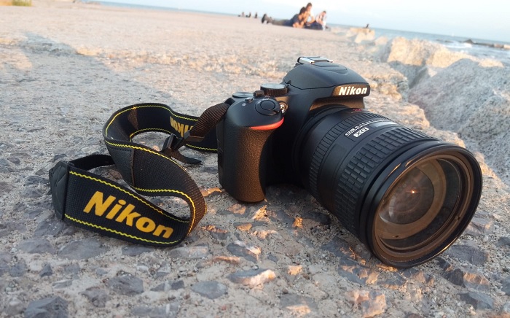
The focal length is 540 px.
Prompt: Please, the length of the lens front element at (x=420, y=208)? Answer in a sentence.
Response: The longest measurement of the lens front element at (x=420, y=208) is around 7.5 centimetres.

Prompt: Ignore everything else; how wide is the camera grip at (x=243, y=160)? Answer in a sentence.
Response: For the camera grip at (x=243, y=160), the width is 3.5 centimetres.

Prompt: I need the length of the lens zoom ring at (x=366, y=170). Answer in a sentence.
Response: Measured end to end, the lens zoom ring at (x=366, y=170) is approximately 6.5 centimetres.

